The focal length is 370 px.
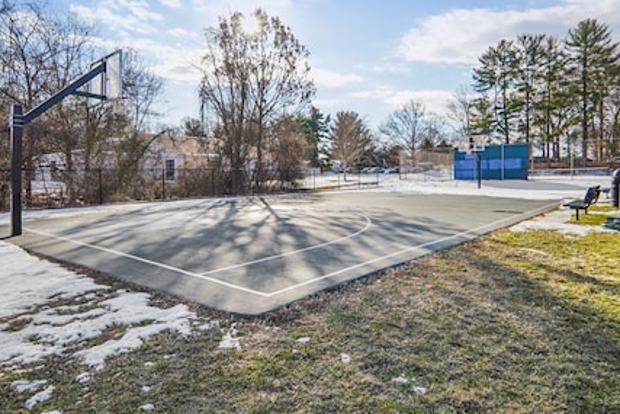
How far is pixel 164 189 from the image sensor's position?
61.3 ft

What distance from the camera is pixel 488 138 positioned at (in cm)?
4432

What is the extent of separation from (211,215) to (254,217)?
157 cm

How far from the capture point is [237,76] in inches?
843

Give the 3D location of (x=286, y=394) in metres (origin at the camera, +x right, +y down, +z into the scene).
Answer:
(-0.14, 1.18, 2.44)

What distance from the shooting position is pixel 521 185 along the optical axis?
78.4ft

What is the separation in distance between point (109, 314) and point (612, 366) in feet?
14.3

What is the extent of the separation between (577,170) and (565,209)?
88.2ft

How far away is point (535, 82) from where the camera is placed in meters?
39.5

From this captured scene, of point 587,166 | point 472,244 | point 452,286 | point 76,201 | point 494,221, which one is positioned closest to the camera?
point 452,286

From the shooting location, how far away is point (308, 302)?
13.3 ft

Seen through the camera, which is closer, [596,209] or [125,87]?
[596,209]

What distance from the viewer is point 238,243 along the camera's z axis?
7.37 m

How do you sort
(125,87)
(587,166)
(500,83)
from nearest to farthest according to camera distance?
(125,87), (587,166), (500,83)

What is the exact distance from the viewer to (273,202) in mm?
16226

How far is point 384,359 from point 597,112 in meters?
46.7

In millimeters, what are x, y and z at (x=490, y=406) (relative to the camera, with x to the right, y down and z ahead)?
(1072, 1166, 2215)

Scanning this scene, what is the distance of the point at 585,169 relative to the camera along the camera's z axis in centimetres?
3176

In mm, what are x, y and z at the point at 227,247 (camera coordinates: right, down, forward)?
(-1519, 722, 6984)

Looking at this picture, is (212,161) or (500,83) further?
(500,83)

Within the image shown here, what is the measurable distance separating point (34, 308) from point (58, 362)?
1.55m

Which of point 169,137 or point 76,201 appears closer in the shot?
point 76,201

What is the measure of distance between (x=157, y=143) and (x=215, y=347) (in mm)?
20401
